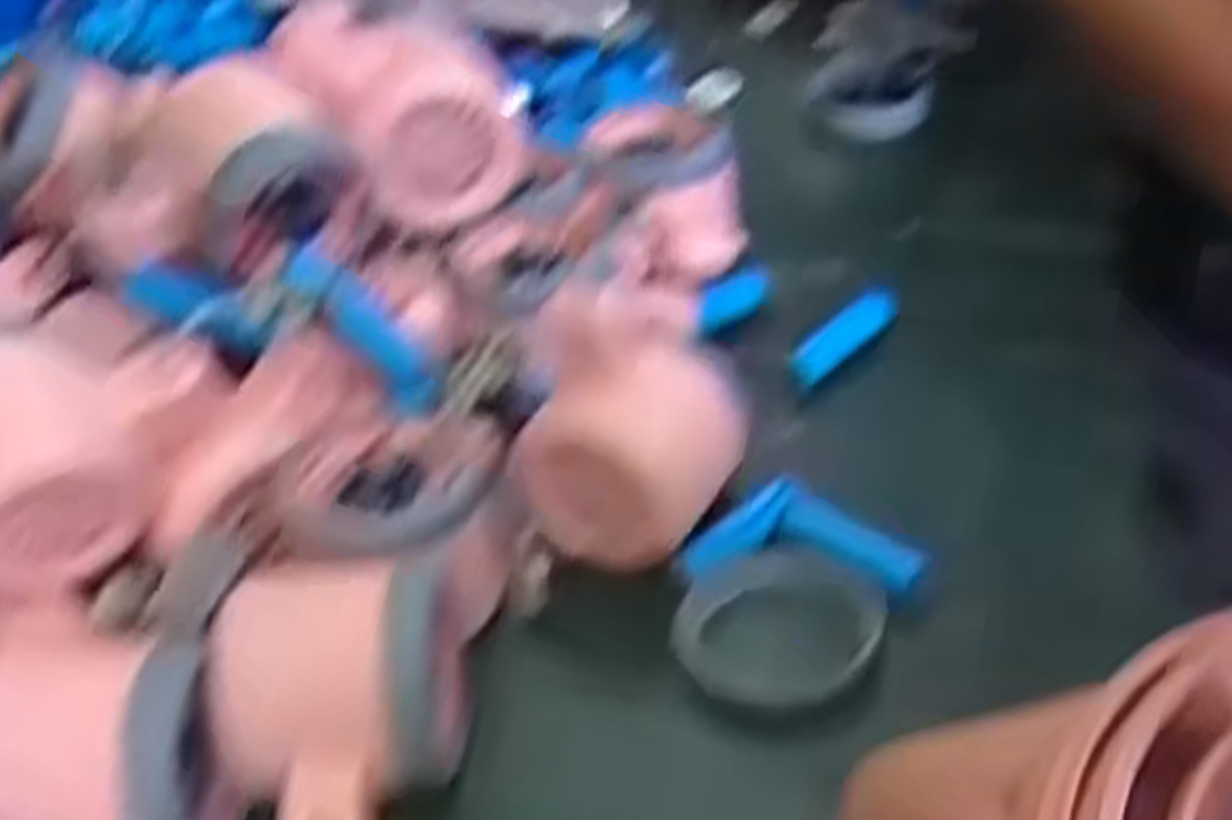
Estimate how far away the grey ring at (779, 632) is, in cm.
45.2
